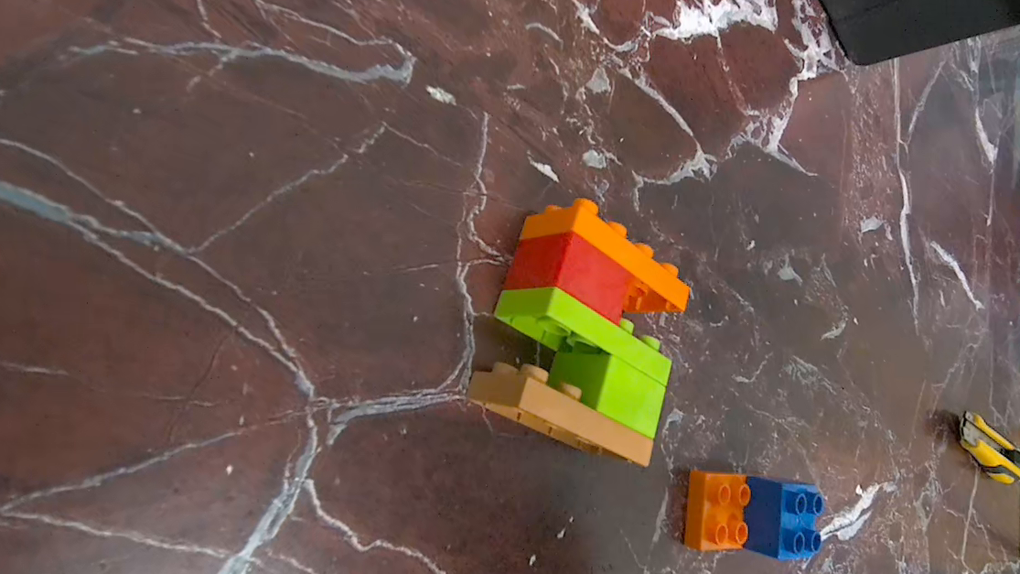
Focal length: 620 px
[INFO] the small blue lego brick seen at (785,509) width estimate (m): 0.035
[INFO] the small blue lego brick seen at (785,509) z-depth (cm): 28.5
